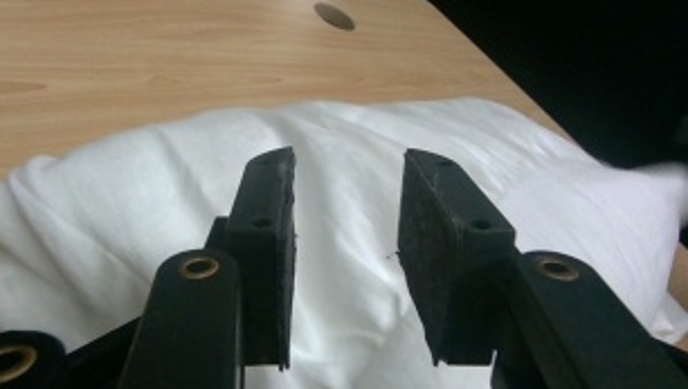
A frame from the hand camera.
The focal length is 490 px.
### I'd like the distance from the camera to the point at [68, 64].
28.5 cm.

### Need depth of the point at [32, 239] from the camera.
18.3 cm.

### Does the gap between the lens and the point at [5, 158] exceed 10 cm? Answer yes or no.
Yes.

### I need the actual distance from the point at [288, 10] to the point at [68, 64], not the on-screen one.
25.4 cm.

